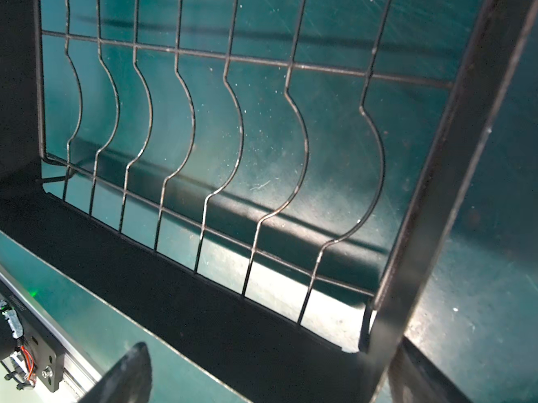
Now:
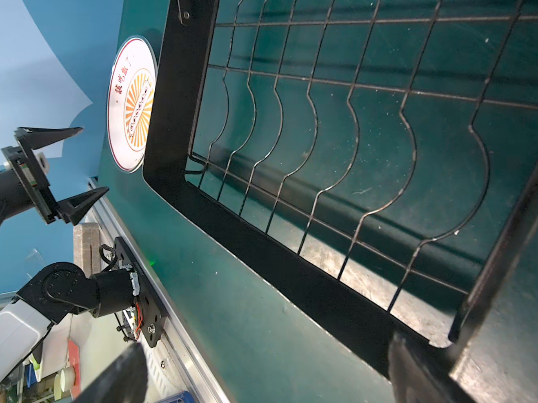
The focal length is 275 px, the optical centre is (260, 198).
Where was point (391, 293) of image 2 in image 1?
[301, 299]
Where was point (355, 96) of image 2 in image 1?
[237, 71]
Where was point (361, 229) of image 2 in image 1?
[261, 234]
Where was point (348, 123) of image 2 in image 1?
[232, 106]
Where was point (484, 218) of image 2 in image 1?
[383, 206]
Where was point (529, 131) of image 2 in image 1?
[419, 107]
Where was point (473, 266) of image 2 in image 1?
[377, 258]
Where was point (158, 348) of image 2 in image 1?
[61, 391]
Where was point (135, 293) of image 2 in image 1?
[17, 335]
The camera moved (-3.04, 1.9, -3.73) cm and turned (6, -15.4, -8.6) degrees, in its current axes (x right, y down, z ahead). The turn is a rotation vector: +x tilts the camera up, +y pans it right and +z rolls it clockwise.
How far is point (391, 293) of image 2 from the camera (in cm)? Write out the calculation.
In image 1: (301, 299)
Lens distortion: small, but non-square pixels can throw off triangulation
Estimated depth ≈ 19.0 cm
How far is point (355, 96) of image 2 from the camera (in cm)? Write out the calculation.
In image 1: (237, 71)
Lens distortion: small, but non-square pixels can throw off triangulation
Estimated depth ≈ 20.0 cm
